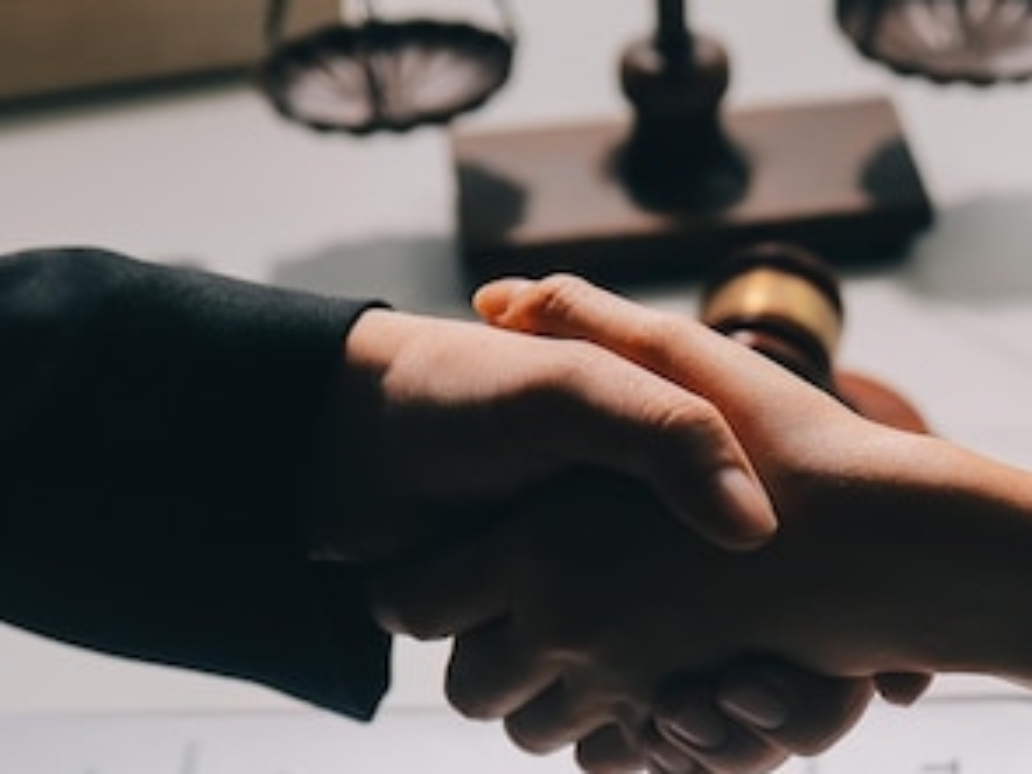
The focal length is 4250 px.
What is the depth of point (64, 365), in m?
1.463
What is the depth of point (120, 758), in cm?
150.9
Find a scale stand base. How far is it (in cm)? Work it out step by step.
Pixel: (655, 243)
Edge pixels: (460, 211), (918, 180)
Size in pixels = sqrt((918 - 460)^2 + (211 - 180)^2) = 459 px
Real size ≈ 19.9 cm
Distance from the camera = focal length * real size / size in pixels = 4250 * 19.9 / 459 = 184.3 cm
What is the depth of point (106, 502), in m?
1.467
